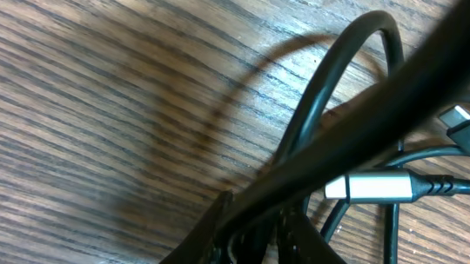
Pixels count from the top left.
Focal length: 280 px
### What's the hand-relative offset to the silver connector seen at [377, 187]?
Right by 4.1 centimeters; up by 0.6 centimeters; forward by 0.4 centimeters.

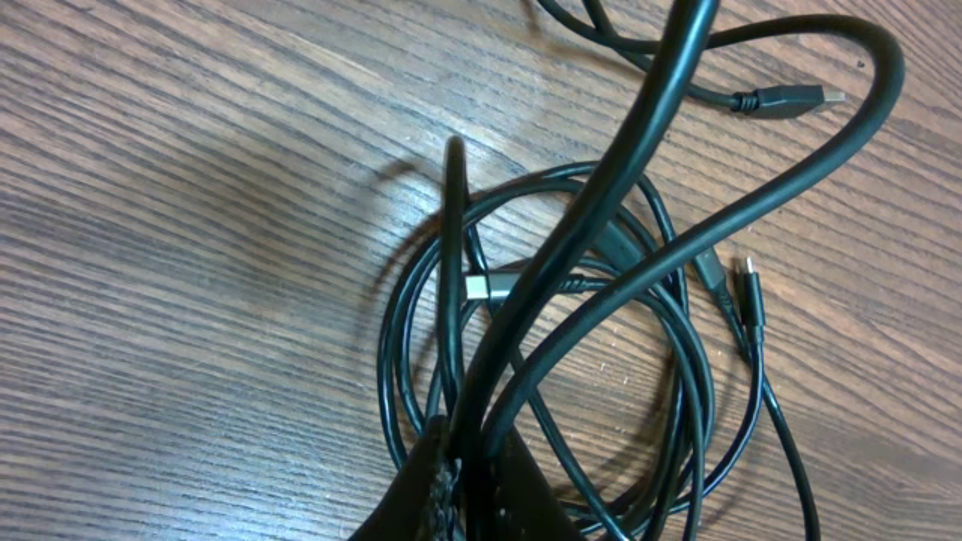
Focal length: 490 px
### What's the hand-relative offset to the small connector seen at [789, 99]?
Right by 13.2 centimeters; up by 4.7 centimeters; forward by 14.9 centimeters.

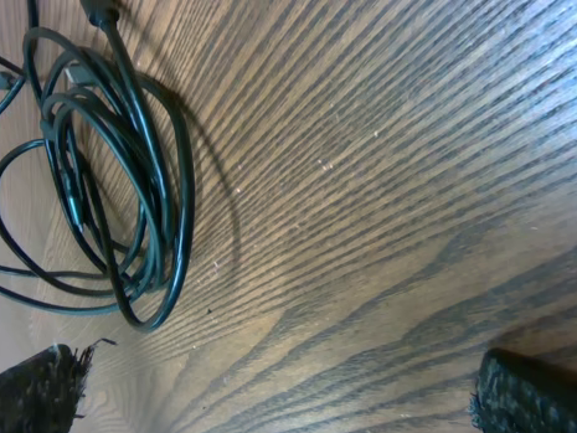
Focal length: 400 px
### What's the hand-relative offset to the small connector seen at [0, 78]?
Left by 24.1 centimeters; up by 4.2 centimeters; forward by 28.0 centimeters.

